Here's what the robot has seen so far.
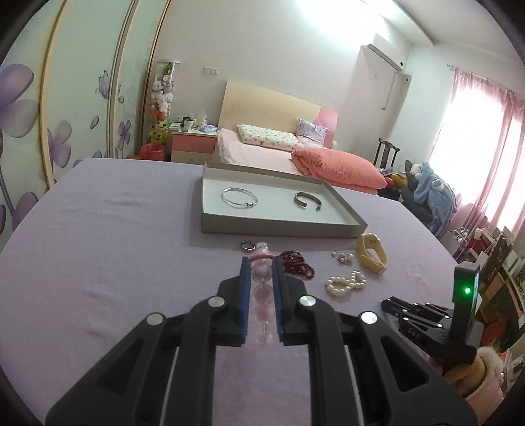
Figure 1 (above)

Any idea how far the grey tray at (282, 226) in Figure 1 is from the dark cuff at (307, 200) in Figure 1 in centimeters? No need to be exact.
19 centimetres

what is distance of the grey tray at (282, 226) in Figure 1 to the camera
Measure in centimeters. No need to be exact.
32 centimetres

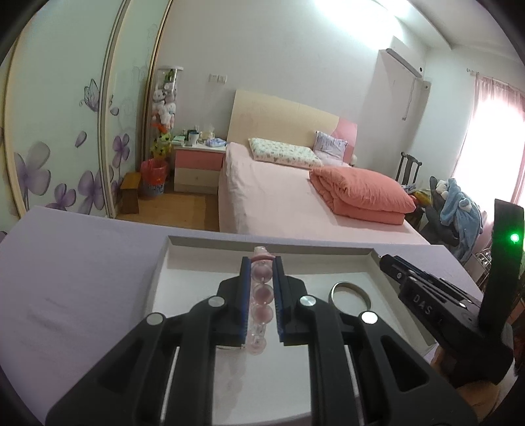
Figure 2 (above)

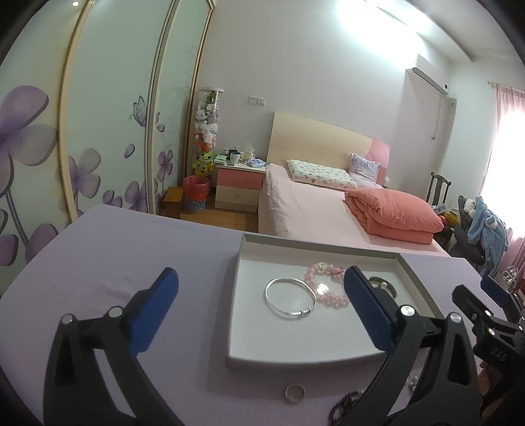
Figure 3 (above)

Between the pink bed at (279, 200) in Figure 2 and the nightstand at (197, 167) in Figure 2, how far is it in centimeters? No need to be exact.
95 centimetres

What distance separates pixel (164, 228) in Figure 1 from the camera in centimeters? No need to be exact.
28 centimetres

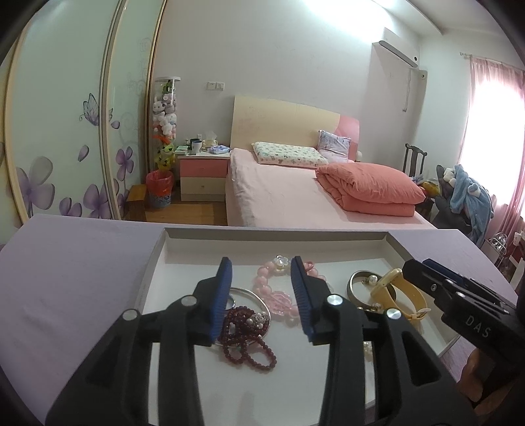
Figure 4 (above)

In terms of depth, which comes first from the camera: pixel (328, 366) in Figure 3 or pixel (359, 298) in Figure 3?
pixel (359, 298) in Figure 3

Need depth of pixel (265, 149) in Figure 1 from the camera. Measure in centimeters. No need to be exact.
183 centimetres

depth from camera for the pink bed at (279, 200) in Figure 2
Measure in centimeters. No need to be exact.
114 centimetres

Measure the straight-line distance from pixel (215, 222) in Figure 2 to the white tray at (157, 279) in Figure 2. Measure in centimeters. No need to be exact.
140 centimetres

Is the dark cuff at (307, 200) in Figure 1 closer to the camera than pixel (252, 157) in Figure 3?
yes

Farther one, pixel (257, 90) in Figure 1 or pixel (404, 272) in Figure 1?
pixel (257, 90) in Figure 1

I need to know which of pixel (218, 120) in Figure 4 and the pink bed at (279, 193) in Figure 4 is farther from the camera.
pixel (218, 120) in Figure 4

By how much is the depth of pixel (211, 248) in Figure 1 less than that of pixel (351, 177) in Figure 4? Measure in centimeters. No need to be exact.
80 centimetres

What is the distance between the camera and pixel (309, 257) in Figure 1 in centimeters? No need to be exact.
31 centimetres

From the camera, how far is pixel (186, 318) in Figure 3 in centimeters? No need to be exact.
20 centimetres

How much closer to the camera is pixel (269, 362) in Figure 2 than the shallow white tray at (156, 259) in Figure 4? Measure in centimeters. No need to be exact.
3 centimetres

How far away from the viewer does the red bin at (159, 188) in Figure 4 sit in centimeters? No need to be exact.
157 centimetres

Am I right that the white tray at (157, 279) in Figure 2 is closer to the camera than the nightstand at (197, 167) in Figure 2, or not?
yes

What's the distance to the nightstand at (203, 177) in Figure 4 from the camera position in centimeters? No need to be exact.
174 centimetres

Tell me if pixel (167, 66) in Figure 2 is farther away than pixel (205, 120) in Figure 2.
no

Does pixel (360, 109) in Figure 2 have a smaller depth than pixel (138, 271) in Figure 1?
no

